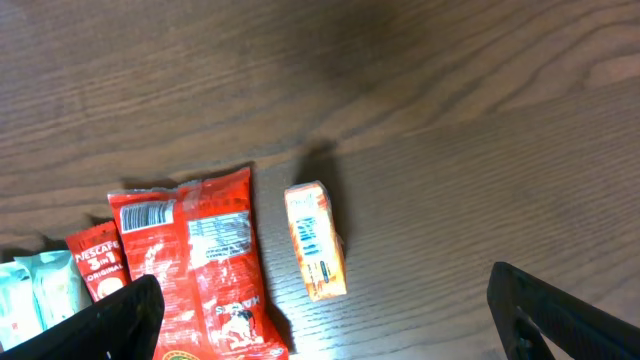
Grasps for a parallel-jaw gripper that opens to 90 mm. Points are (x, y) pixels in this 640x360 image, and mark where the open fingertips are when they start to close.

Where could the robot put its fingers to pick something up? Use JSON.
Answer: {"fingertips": [[283, 241], [350, 227]]}

